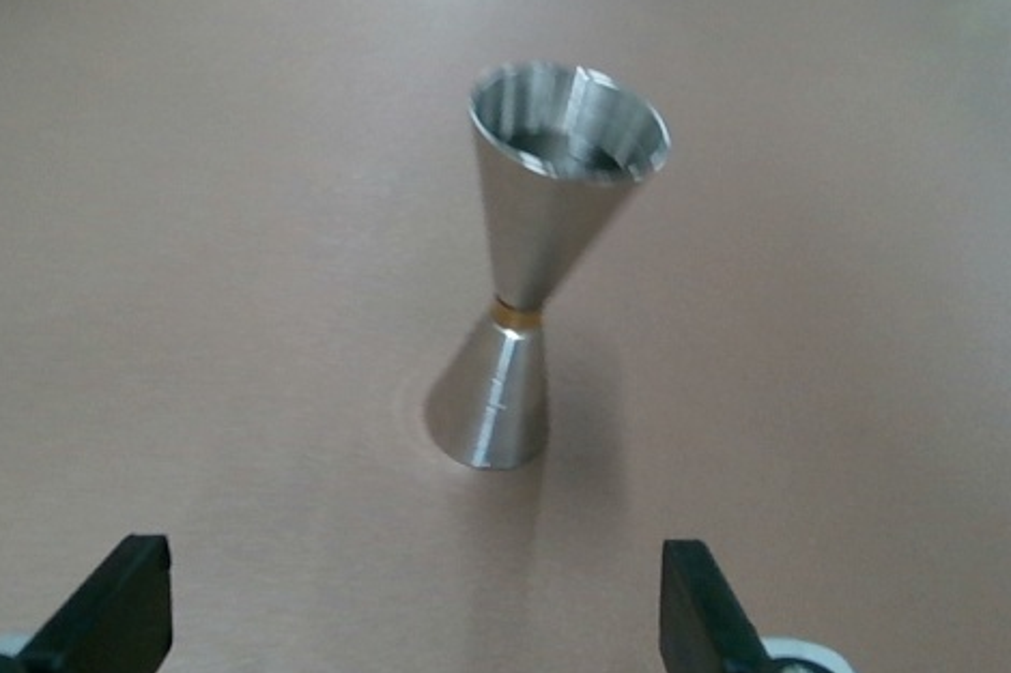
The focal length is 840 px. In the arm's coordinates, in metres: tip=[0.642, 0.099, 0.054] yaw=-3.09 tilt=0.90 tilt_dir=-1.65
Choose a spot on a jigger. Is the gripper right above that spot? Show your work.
Jigger: at (549, 252)
Spot straight below the gripper: (397, 663)
Error right in the image ≈ 0.027 m
Error up in the image ≈ 0.066 m
Image right, in the arm's axes = (cos(yaw), sin(yaw)) = (cos(-3.09), sin(-3.09)) = (-0.999, -0.052)
Image up, in the arm's axes = (-sin(yaw), cos(yaw)) = (0.052, -0.999)
Move = error right * image right + error up * image up = 0.027 * (-0.999, -0.052) + 0.066 * (0.052, -0.999) = (-0.024, -0.067) m
New position = tip + move = (0.642, 0.099) + (-0.024, -0.067) = (0.618, 0.032) m
Distance to move = sqrt((-0.024)^2 + (-0.067)^2) = 0.071 m
Lined up (within 0.02 m)? 0.071 >= 0.02, so no
